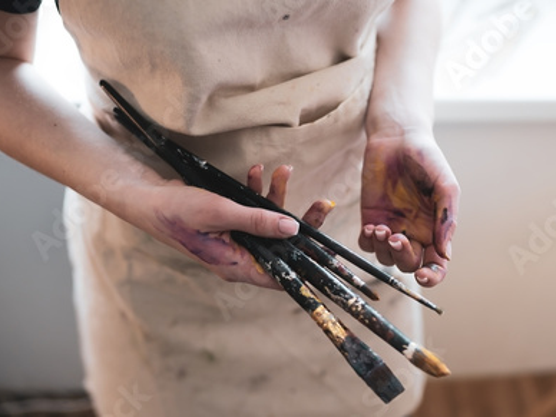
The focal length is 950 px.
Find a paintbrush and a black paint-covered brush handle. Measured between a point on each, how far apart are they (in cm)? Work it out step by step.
Paintbrush: pixel (281, 271), depth ≈ 57.5 cm
Black paint-covered brush handle: pixel (232, 187), depth ≈ 61.6 cm
Difference across the image ≈ 6.2 cm
Depth difference = 61.6 − 57.5 = 4.1 cm
Distance = √(difference across the image² + depth difference²) = √(6.2² + 4.1²) = 7.4 cm
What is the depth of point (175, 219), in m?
0.592
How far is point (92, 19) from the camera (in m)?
0.571
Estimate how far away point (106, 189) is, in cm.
61.9
